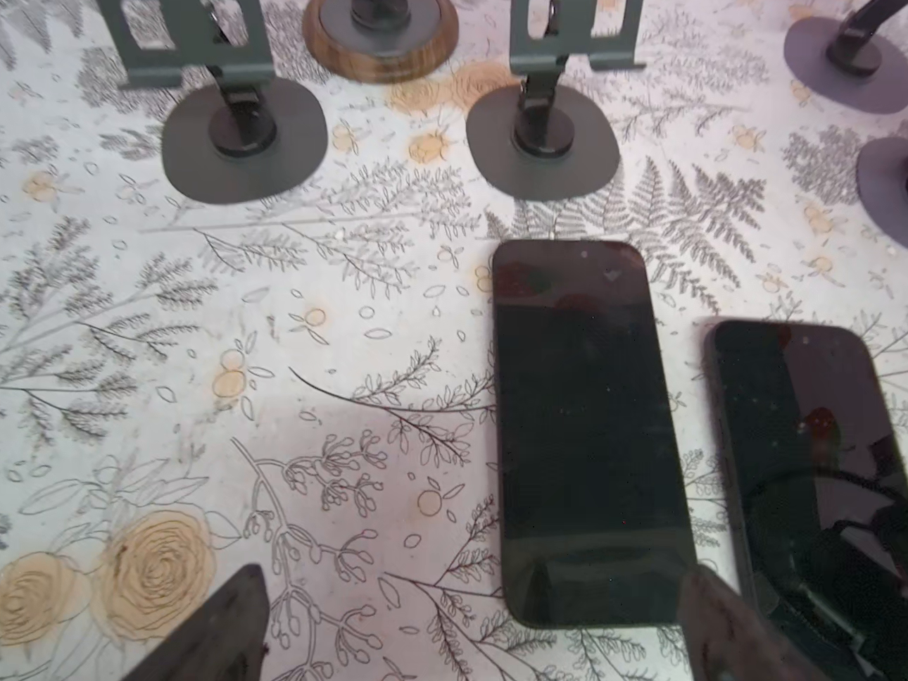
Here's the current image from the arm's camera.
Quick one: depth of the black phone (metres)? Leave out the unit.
0.190

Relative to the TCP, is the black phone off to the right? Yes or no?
Yes.

